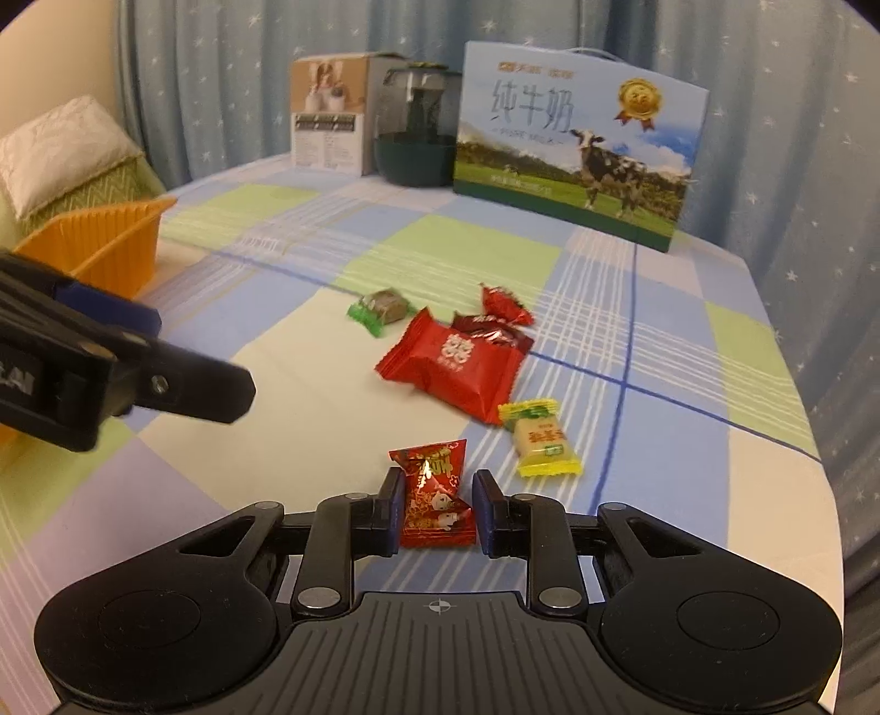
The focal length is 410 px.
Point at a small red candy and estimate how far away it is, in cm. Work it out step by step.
Position in the image: (499, 301)
Edge pixels: (482, 295), (532, 315)
Span in the image = sqrt((532 - 482)^2 + (315 - 295)^2) = 54 px
Actual span ≈ 3.6 cm
Depth = focal length * actual span / span in the image = 410 * 3.6 / 54 = 27.3 cm
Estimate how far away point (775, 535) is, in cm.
15.4
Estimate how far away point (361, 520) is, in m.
0.091
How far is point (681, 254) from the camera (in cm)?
41.5
